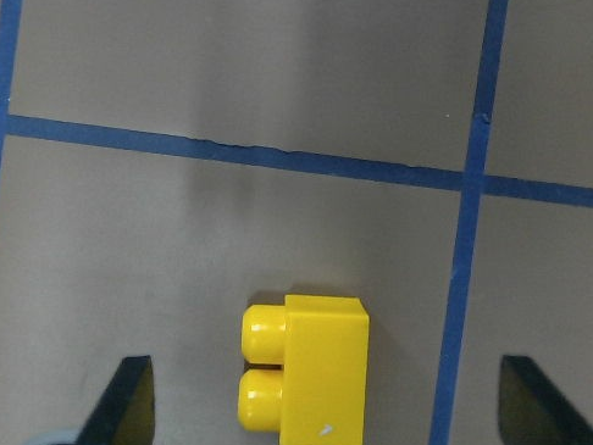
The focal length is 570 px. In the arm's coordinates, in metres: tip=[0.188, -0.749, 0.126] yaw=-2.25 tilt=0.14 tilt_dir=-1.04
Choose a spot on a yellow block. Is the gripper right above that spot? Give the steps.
Yellow block: at (311, 398)
Where the gripper would land: (301, 280)
Gap right in the image: about 0.002 m
Gap up in the image: about -0.047 m
Image right, in the arm's axes = (cos(yaw), sin(yaw)) = (cos(-2.25), sin(-2.25)) = (-0.628, -0.778)
Image up, in the arm's axes = (-sin(yaw), cos(yaw)) = (0.778, -0.628)
Move = gap right * image right + gap up * image up = 0.002 * (-0.628, -0.778) + (-0.047) * (0.778, -0.628) = (-0.038, 0.028) m
Goal = tip + move = (0.188, -0.749) + (-0.038, 0.028) = (0.150, -0.721) m
Distance to move = sqrt((-0.038)^2 + 0.028^2) = 0.047 m
Lined up (within 0.02 m)? 0.047 >= 0.02, so no
